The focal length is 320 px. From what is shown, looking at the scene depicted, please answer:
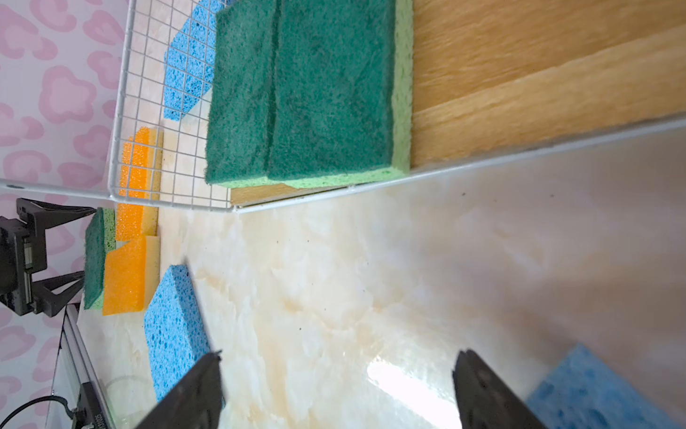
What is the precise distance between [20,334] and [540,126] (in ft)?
2.647

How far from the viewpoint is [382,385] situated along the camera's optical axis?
0.151 meters

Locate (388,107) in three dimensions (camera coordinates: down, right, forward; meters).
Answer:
(-0.038, 0.017, 0.119)

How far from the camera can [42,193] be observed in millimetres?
526

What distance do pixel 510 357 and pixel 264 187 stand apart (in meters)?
0.152

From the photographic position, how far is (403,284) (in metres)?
0.146

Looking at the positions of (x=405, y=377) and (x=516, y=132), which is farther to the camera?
(x=405, y=377)

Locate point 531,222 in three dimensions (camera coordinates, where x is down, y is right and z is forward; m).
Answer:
(0.002, 0.067, 0.115)

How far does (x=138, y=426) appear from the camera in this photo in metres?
0.069

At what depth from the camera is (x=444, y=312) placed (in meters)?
0.134

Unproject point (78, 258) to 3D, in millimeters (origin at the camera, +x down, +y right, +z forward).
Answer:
(74, -496, 589)

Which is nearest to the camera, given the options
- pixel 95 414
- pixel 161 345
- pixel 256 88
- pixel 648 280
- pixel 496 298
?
pixel 648 280

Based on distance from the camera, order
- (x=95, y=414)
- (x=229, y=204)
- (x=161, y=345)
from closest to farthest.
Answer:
1. (x=229, y=204)
2. (x=161, y=345)
3. (x=95, y=414)

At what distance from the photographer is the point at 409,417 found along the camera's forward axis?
142mm

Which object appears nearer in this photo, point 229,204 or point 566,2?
point 566,2

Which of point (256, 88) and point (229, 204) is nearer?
point (256, 88)

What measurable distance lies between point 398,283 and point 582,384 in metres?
0.071

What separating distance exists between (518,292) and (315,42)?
13.1 cm

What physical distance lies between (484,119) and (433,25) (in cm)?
4.6

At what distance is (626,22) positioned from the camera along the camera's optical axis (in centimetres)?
8.9

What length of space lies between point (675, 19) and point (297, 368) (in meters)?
0.203

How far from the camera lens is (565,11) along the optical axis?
0.098 metres

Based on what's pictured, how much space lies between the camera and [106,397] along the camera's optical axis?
0.404 metres
